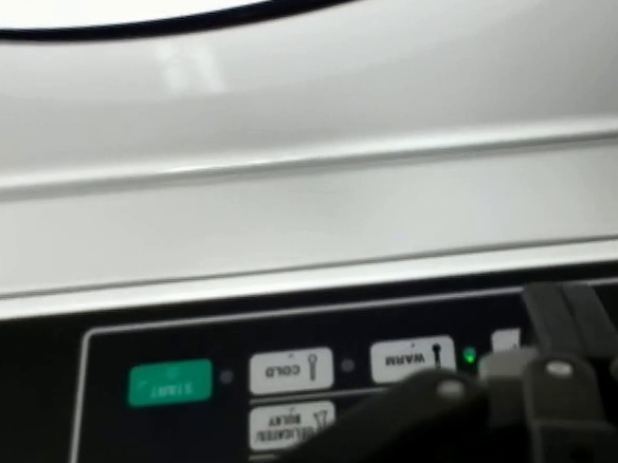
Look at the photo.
The depth of the spot at [119, 248] is 25.1cm.
Looking through the camera, the spot at [107, 302] is about 24.1cm away.
Measured from the camera, the closer of the spot at [70, 265] and the spot at [437, 345] is the spot at [437, 345].
Taking depth into account, the spot at [107, 302] and the spot at [488, 256] are 11.4cm apart.
